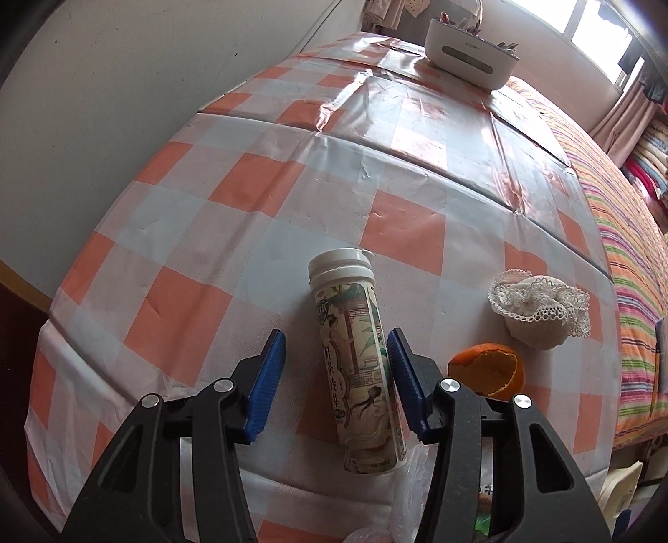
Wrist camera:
Question: A tool is carried from the bottle @ (359, 359) straight over to the peel. Does it head left or right in the picture?
a) right
b) left
Answer: a

Question: From the camera's viewpoint, would 'go left of the peel' be a good hint for finding the bottle @ (359, 359)?
a) yes
b) no
Answer: a

